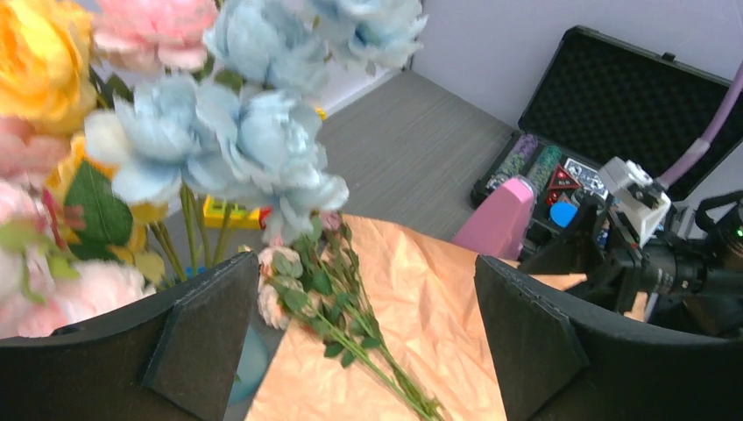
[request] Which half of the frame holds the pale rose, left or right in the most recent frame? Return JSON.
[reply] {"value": "left"}
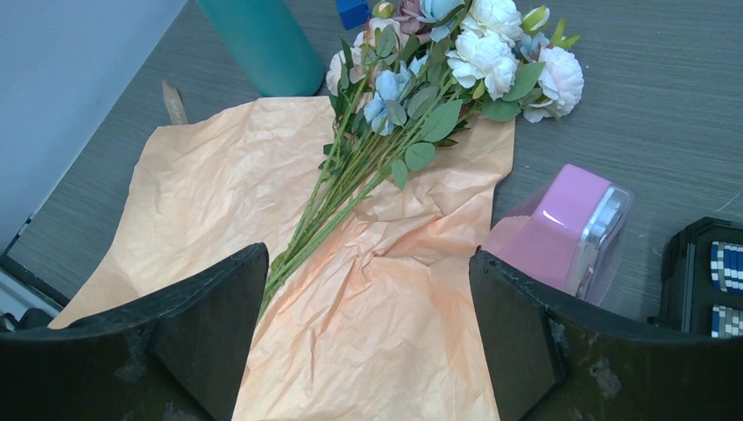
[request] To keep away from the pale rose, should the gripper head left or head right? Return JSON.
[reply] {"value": "left"}
